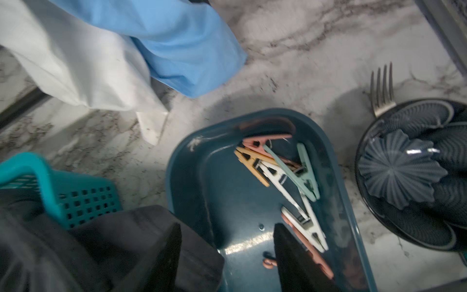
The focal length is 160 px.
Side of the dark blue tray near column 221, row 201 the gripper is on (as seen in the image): right
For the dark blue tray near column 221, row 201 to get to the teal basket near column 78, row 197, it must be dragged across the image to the left.
